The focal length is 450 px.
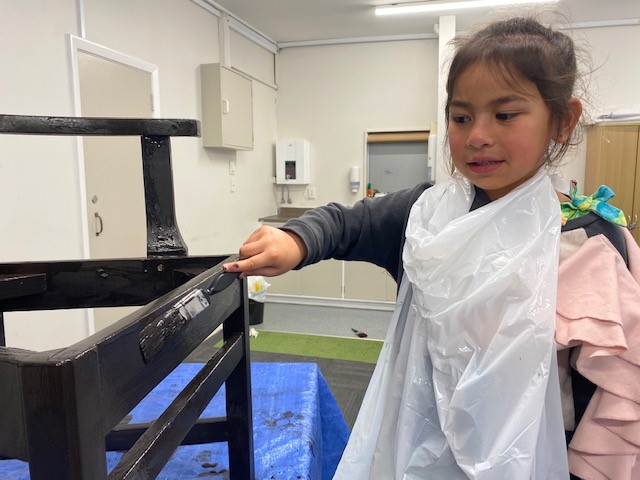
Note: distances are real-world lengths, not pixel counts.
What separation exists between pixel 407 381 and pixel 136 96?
2523 mm

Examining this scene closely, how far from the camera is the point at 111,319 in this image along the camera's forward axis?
2.55m

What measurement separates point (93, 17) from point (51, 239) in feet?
3.81

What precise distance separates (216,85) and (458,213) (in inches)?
116

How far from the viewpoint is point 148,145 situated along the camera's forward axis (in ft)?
2.51

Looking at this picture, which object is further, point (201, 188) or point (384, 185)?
point (384, 185)

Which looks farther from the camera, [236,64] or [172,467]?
[236,64]

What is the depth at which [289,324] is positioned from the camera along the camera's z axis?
12.6ft

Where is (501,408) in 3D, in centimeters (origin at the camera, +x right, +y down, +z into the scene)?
(25, 23, 61)

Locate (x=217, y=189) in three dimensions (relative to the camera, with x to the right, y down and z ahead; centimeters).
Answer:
(-82, -41, 359)

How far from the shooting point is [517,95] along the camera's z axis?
2.19 feet

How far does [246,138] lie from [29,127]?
3104mm

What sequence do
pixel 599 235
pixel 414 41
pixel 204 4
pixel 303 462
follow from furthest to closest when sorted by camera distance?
pixel 414 41 → pixel 204 4 → pixel 303 462 → pixel 599 235

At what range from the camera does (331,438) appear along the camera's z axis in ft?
4.45

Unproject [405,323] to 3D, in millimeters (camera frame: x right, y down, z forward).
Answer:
(151, 148, 790)

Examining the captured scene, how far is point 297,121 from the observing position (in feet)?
15.5

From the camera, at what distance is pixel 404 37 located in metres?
4.27

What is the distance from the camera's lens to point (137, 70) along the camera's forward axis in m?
2.64

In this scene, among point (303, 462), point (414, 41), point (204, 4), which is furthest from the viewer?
point (414, 41)

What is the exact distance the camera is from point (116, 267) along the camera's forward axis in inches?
29.9

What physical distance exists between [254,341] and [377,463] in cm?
275

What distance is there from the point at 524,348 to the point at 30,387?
0.57 meters

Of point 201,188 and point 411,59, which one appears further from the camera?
point 411,59
